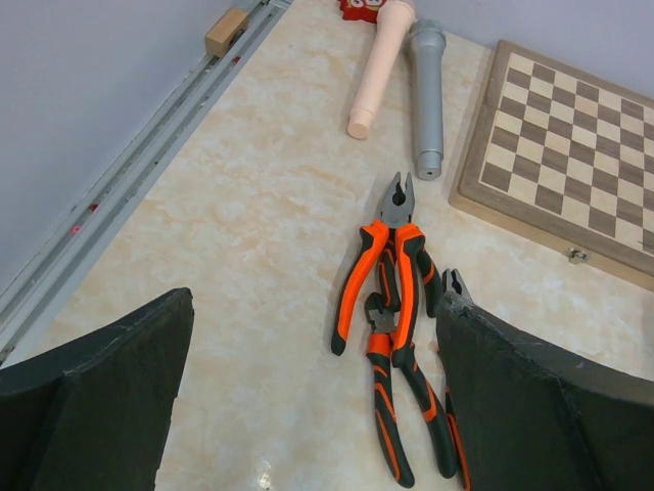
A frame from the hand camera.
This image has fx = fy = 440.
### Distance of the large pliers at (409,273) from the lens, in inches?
Roughly 15.4 in from the viewpoint.

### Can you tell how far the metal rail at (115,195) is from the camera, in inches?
Its depth is about 18.0 in.

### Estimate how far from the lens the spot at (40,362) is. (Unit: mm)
83 mm, roughly.

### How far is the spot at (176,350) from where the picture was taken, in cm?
13.1 cm, roughly.

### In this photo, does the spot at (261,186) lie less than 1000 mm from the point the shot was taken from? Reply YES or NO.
YES.

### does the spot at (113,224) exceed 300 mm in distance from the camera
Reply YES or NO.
YES.

